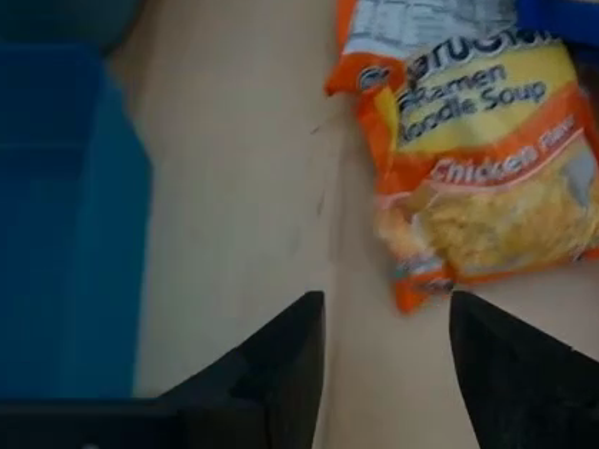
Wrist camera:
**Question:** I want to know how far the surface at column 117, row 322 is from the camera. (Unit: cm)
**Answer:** The surface at column 117, row 322 sits about 19.5 centimetres away.

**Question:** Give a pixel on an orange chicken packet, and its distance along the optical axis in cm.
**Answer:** column 486, row 175, 17.3 centimetres

